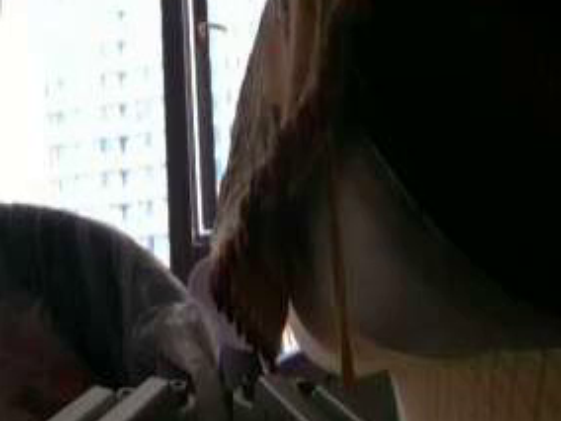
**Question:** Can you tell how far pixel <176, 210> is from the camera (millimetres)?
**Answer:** 2930 mm

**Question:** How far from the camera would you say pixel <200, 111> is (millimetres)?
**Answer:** 2730 mm

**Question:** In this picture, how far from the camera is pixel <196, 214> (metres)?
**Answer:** 2.933 m

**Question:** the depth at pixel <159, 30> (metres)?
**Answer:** 3.086 m

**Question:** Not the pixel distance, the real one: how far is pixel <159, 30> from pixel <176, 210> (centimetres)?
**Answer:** 69.4 cm

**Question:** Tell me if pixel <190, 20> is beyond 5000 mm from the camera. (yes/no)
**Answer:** no

